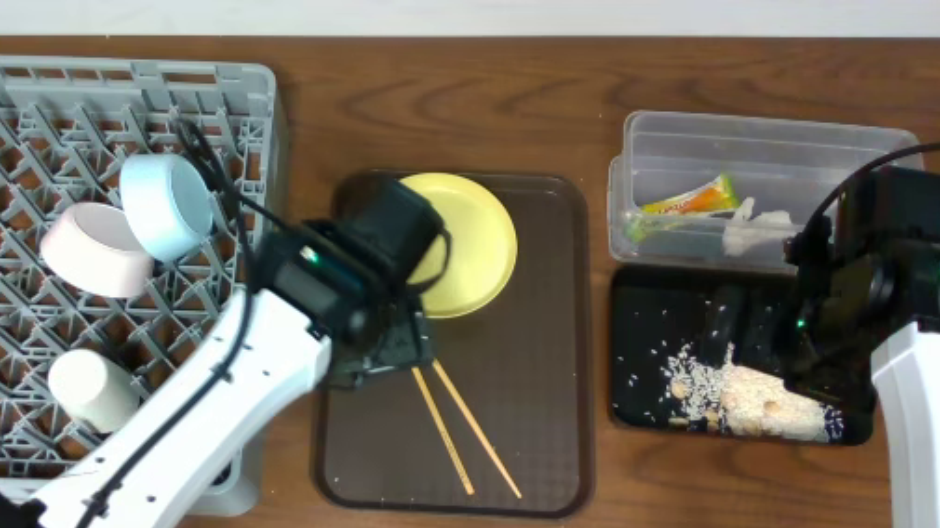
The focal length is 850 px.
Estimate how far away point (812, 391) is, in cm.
64.7
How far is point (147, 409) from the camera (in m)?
0.453
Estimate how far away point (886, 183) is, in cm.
55.3
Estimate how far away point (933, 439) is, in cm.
44.2
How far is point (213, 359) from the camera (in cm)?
47.0
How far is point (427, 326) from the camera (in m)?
0.699
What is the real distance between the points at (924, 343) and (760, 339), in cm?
19.4
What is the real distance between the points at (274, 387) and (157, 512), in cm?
9.4
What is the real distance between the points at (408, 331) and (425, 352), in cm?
2.8
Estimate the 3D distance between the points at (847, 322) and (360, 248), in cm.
30.9
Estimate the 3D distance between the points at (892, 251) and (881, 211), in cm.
7.1
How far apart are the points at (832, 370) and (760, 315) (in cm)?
7.3
